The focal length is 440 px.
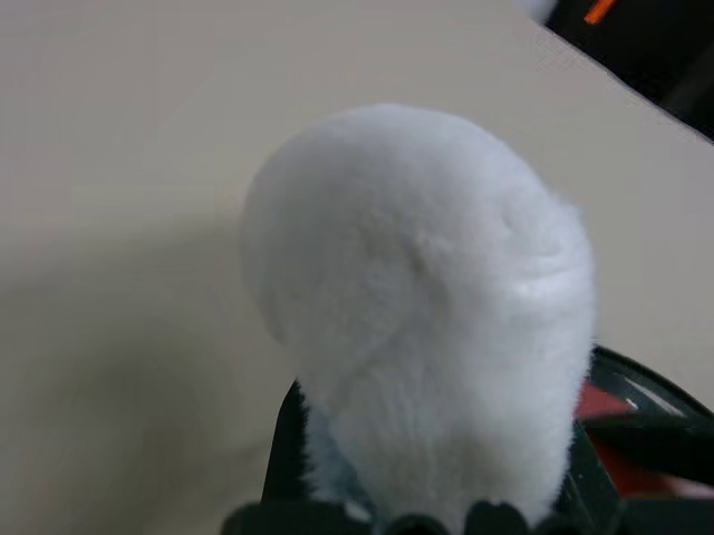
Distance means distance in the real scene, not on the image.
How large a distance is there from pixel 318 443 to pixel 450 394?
27 mm

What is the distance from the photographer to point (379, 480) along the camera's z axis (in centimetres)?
8.1

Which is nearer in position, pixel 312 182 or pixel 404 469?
pixel 404 469

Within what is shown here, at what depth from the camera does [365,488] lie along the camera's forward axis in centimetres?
8.2

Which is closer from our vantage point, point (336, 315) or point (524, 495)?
point (524, 495)

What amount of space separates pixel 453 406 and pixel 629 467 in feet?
0.370

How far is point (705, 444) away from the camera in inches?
5.46

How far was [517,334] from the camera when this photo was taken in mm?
85

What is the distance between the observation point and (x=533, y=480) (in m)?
0.076

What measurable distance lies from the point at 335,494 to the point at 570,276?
6.1cm

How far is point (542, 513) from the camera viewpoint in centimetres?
7.4

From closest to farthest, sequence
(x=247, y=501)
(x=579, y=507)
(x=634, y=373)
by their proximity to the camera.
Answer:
(x=579, y=507), (x=247, y=501), (x=634, y=373)

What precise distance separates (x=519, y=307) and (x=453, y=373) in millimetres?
18

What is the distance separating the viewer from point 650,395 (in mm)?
206

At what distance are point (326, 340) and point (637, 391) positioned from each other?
182 millimetres

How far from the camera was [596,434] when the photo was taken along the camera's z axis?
0.158m

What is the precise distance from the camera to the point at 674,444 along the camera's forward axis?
5.71 inches

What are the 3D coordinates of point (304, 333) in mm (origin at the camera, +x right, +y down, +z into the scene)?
(-12, 14, 102)

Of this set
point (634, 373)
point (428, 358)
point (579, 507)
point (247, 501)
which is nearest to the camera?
point (579, 507)

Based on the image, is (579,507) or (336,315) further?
(336,315)

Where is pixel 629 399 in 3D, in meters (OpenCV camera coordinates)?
(0.127, 0.059, 0.202)

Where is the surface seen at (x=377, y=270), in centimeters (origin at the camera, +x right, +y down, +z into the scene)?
(0.5, 0.0, 9.7)

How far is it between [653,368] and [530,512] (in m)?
0.214
